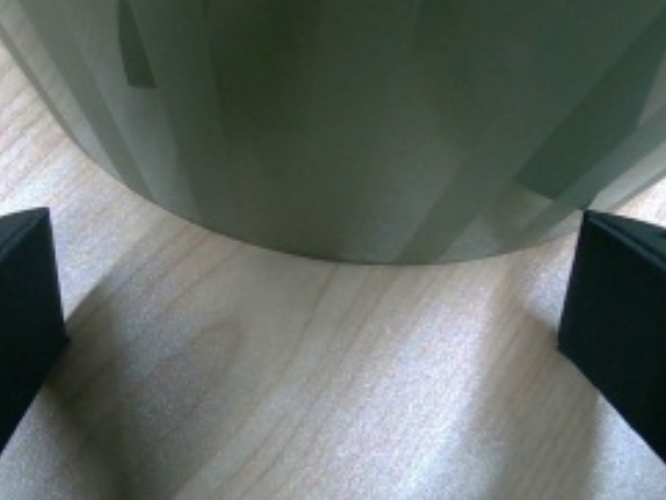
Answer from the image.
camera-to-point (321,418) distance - 9.5 cm
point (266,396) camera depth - 9.5 cm
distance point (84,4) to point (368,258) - 6.2 cm
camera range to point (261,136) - 7.1 cm
